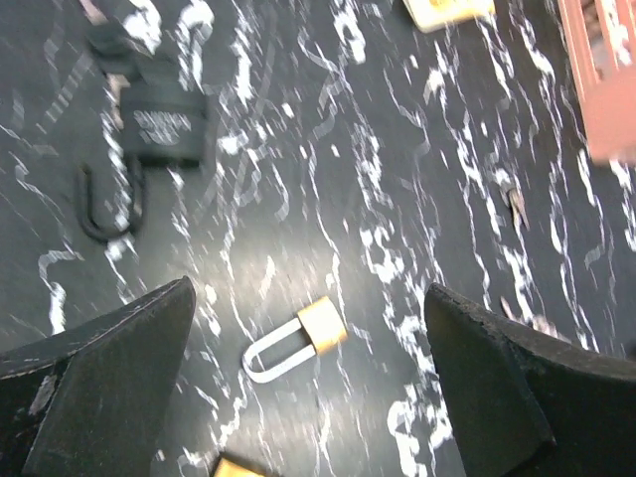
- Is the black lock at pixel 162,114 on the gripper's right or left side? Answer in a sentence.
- The answer is left.
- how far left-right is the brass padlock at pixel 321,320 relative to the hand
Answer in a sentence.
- It comes to 9 millimeters to the right.
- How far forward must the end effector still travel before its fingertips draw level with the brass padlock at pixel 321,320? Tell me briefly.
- 50 millimeters forward.
